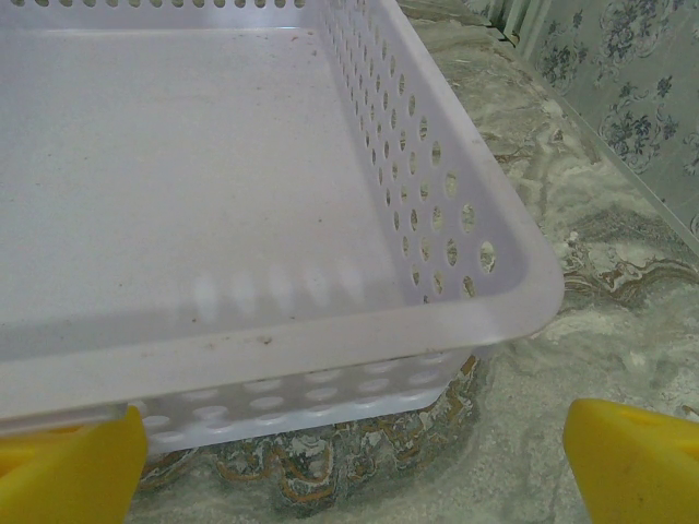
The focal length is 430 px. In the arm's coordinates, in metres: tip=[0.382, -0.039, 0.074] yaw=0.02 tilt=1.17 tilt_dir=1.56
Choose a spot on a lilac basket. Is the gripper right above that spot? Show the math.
Lilac basket: pixel (329, 326)
Spot straight below the gripper: (355, 423)
Gap right in the image ~ -0.006 m
Gap up in the image ~ 0.009 m
Image right, in the arm's axes = (cos(yaw), sin(yaw)) = (cos(0.02), sin(0.02)) = (1.000, 0.020)
Image up, in the arm's axes = (-sin(yaw), cos(yaw)) = (-0.020, 1.000)
Move = gap right * image right + gap up * image up = -0.006 * (1.000, 0.020) + 0.009 * (-0.020, 1.000) = (-0.006, 0.009) m
New position = tip + move = (0.382, -0.039) + (-0.006, 0.009) = (0.376, -0.030) m
Length of the move = sqrt((-0.006)**2 + 0.009**2) = 0.011 m
Lined up (within 0.02 m)? 0.011 < 0.02, so yes
